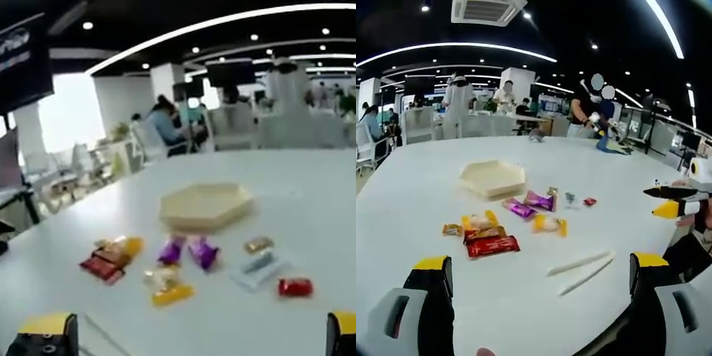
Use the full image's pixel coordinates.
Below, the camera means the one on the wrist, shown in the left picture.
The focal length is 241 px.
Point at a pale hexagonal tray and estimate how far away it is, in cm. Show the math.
Location: (205, 205)
Edge pixels: (161, 208), (250, 208)
Apparent size = 250 - 161 = 89 px
True size ≈ 19.9 cm
Depth = focal length * true size / apparent size = 241 * 19.9 / 89 = 53.9 cm
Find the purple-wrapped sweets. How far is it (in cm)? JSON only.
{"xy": [206, 256], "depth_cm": 34.2}
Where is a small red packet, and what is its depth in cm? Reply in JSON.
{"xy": [295, 288], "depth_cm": 25.9}
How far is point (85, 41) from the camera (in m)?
3.420
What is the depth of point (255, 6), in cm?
297.9
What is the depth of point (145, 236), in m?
0.470
